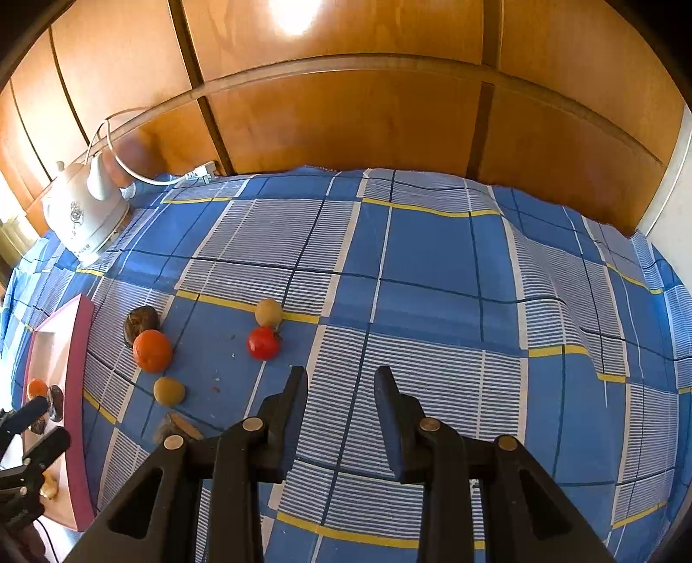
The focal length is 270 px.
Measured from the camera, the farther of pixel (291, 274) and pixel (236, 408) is pixel (291, 274).
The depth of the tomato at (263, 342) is 7.6 inches.
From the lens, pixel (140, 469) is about 1.9 inches away.
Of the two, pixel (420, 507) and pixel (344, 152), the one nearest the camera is pixel (420, 507).
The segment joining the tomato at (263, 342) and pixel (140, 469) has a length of 5.7 inches.
